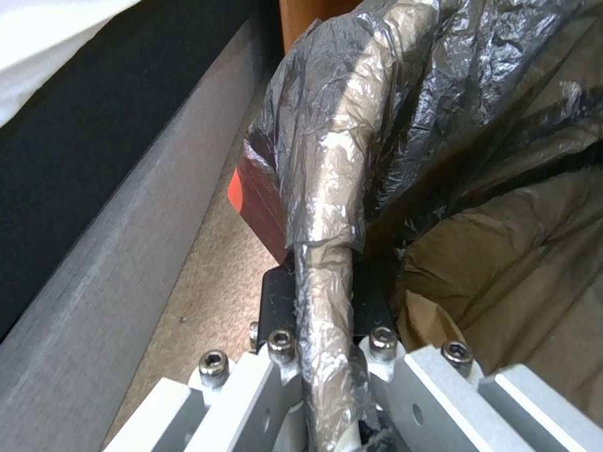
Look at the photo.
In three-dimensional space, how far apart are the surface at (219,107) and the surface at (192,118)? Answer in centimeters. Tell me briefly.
The surface at (192,118) lies at a distance from the surface at (219,107) of about 10.3 centimeters.

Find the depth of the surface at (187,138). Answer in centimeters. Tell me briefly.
The z-distance from the camera to the surface at (187,138) is 54.3 centimeters.

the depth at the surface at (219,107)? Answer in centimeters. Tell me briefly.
In camera coordinates, the surface at (219,107) has a depth of 64.3 centimeters.

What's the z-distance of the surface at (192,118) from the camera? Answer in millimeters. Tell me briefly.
Relative to the camera, the surface at (192,118) sits at a depth of 550 millimeters.

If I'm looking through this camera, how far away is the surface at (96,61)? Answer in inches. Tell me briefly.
The depth of the surface at (96,61) is 14.1 inches.

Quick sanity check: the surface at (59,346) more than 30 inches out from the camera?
No.

